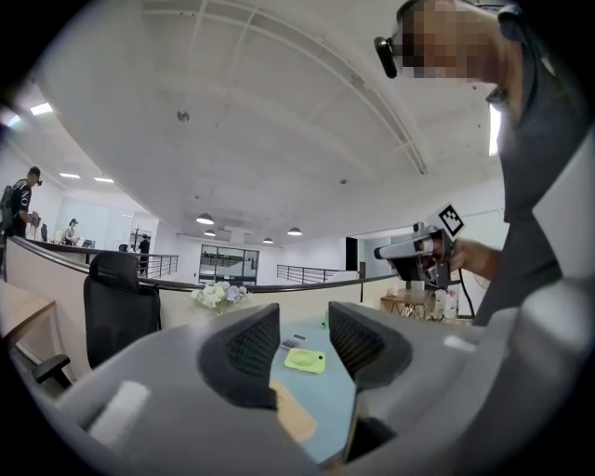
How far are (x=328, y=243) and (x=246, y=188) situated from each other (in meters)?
3.600

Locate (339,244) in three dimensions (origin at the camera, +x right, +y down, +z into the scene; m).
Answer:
(1.506, 0.358, 5.137)

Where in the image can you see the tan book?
(296, 415)

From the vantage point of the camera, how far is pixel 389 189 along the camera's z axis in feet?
11.321

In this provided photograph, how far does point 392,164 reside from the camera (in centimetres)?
290.9

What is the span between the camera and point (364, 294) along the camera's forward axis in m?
1.474

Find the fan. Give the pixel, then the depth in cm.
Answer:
(306, 362), 45.9 cm

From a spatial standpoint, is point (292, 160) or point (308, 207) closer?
point (292, 160)

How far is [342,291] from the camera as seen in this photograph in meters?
1.290

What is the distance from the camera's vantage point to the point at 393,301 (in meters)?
1.541

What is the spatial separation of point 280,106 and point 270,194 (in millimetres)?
2749

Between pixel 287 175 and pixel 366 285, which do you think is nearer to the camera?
pixel 366 285

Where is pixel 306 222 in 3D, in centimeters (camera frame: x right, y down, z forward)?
(28.1, -54.1, 586.4)

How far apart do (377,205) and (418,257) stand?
13.232 feet

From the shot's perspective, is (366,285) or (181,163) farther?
(181,163)

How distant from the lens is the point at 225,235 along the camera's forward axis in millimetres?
6397

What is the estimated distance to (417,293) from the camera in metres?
1.745

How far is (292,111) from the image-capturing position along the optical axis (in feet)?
6.244

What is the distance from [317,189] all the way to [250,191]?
2.074m
